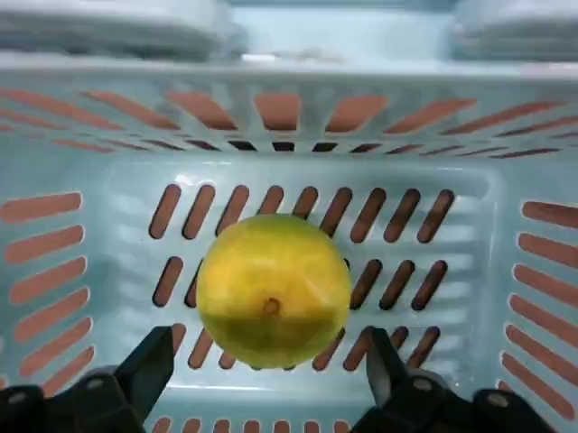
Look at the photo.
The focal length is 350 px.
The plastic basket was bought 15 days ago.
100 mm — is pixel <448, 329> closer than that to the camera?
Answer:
nope
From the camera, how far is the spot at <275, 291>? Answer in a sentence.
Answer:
The spot at <275, 291> lies at roughly 167 mm from the camera.
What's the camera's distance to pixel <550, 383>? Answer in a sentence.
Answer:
Looking through the camera, pixel <550, 383> is about 186 mm away.
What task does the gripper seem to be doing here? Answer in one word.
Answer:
Picking
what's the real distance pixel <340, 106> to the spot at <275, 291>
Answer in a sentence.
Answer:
The segment joining pixel <340, 106> and the spot at <275, 291> has a length of 104 mm.
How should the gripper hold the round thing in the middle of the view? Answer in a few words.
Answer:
Gently, around its sides
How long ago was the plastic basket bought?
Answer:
The plastic basket was bought 15 days ago.
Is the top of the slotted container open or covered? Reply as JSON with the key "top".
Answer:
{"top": "open"}
